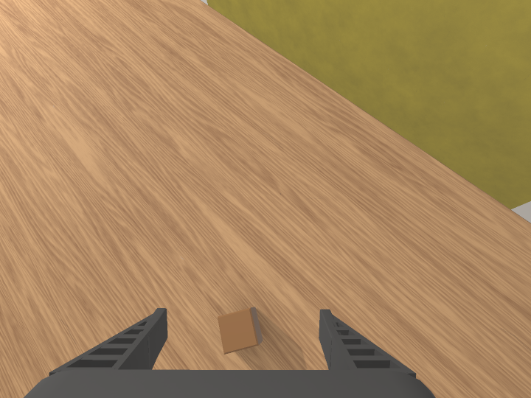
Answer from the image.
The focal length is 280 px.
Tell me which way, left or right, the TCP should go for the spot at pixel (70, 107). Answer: Left.
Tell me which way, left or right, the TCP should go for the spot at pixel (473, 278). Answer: Right.
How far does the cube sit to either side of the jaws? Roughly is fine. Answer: Roughly 7 mm left for the cube.
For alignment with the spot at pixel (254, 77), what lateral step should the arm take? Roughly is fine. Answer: Around 2 mm right.
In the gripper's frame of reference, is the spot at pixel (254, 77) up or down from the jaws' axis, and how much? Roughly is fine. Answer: Shift 205 mm up to line up.
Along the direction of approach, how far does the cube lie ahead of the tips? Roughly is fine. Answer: 51 mm in the pointing direction.
